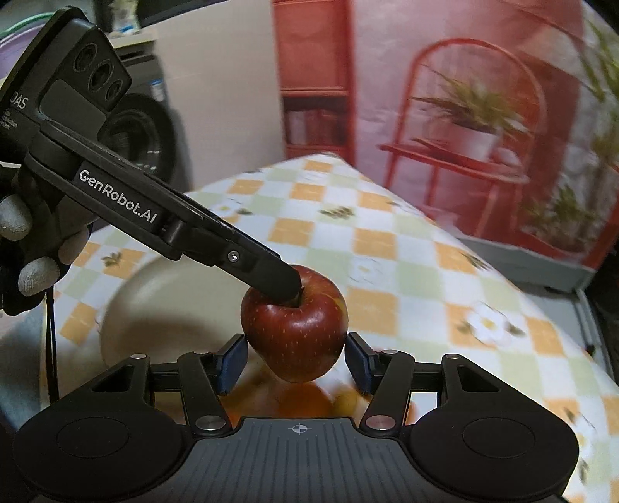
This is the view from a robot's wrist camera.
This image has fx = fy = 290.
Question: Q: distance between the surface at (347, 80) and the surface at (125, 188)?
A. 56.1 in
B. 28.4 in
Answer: B

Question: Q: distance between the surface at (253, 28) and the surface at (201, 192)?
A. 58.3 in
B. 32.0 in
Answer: B

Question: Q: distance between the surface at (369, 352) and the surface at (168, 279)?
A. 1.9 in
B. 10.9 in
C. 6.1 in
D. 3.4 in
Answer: B

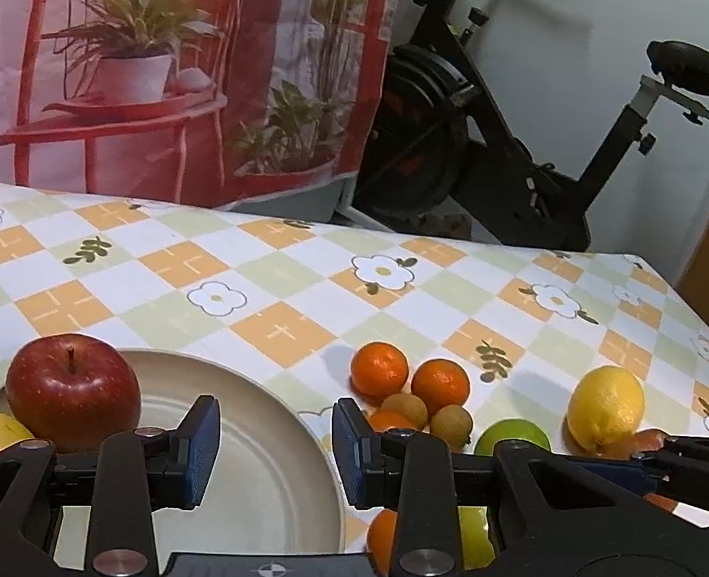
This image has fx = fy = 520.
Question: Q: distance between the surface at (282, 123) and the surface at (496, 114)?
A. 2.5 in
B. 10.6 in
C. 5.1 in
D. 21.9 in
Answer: D

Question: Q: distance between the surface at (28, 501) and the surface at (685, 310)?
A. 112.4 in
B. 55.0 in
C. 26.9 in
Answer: C

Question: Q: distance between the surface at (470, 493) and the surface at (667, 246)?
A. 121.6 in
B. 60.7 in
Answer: B

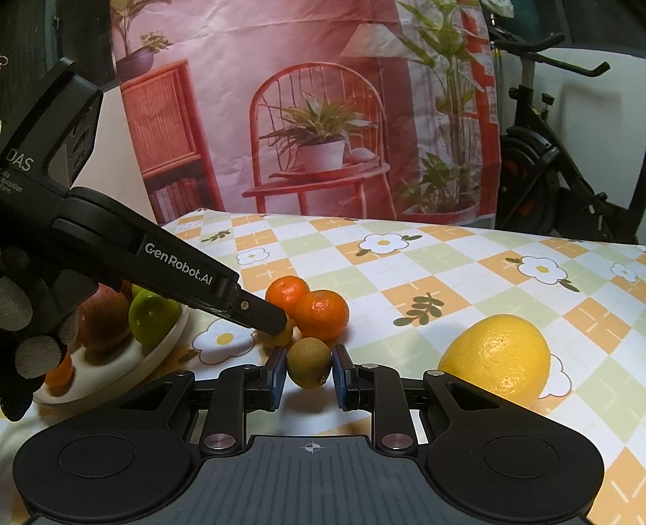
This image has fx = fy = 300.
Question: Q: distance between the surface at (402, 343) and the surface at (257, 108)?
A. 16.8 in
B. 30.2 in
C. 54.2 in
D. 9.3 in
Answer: B

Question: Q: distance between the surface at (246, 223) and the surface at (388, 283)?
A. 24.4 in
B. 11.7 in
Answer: B

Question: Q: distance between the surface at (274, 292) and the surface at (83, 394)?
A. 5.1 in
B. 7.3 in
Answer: B

